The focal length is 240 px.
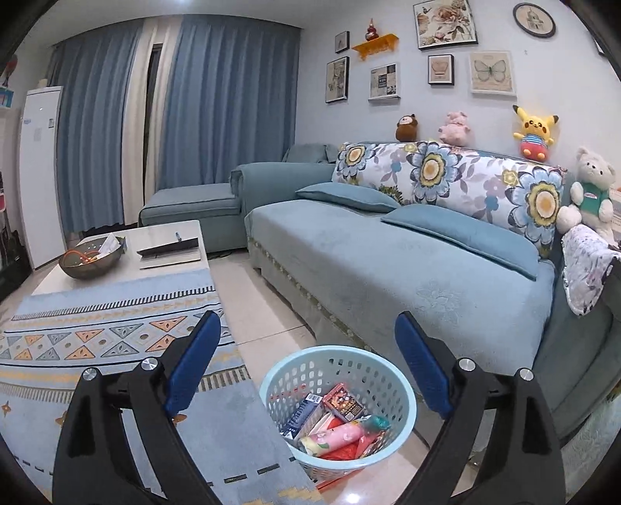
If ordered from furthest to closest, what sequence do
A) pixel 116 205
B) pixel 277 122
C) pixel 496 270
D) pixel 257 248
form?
pixel 277 122
pixel 116 205
pixel 257 248
pixel 496 270

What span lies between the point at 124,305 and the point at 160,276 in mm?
158

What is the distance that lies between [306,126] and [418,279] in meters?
2.365

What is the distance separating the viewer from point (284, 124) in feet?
8.268

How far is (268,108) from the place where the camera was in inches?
92.97

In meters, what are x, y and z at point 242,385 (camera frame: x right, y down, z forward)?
(-0.097, 0.190, 0.298)

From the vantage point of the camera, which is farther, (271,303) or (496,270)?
(271,303)

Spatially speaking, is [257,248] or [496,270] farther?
[257,248]

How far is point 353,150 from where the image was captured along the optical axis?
4.717 ft

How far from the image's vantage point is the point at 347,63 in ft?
5.356

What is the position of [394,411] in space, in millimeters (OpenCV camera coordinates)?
(163, 302, 362)

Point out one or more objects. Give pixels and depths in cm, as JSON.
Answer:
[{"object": "basket", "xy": [404, 392], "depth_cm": 35.7}]

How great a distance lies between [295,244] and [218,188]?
1.314 meters

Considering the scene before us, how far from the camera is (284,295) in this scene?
1116 mm

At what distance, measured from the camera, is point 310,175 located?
5.169ft

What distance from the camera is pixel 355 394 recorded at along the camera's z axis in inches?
18.74

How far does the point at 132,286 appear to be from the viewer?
509 mm

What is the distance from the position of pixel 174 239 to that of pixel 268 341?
0.566 meters
